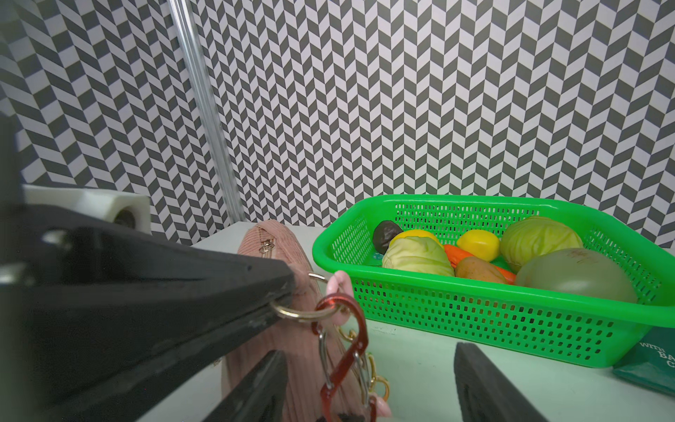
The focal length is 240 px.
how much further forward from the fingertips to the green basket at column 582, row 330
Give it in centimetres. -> 8.5 cm or so.
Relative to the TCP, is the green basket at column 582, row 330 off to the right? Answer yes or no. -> Yes.
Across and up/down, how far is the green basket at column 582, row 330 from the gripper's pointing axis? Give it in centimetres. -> It's 20.3 cm right and 8.9 cm down.
